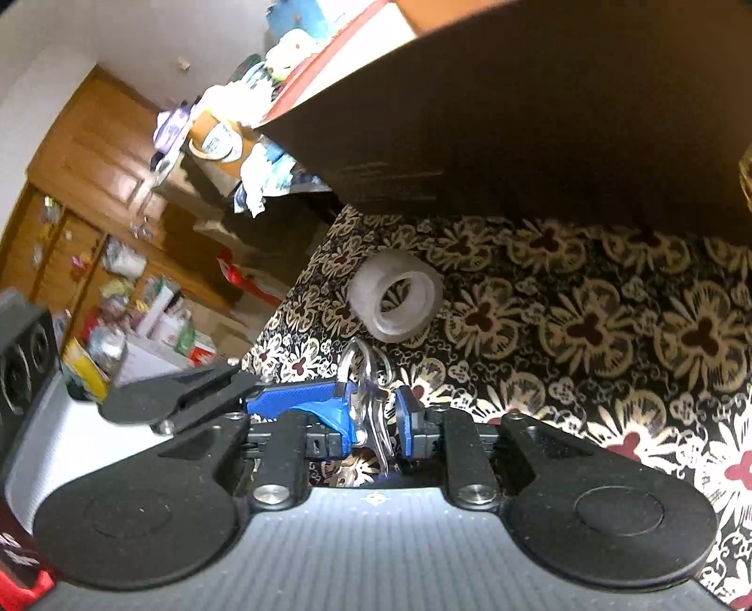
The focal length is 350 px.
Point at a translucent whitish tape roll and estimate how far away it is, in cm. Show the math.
Position in the image: (385, 268)
Edges: (370, 332), (418, 260)
Size in pixels = √((418 − 370)² + (332 − 260)²) = 87 px
Real size ≈ 4.0 cm
Depth = focal length × real size ÷ size in pixels = 350 × 4.0 ÷ 87 = 16.1 cm
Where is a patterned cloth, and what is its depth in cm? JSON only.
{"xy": [617, 336], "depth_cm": 10.8}
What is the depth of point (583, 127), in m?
0.081
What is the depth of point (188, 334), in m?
1.719
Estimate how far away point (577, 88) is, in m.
0.068
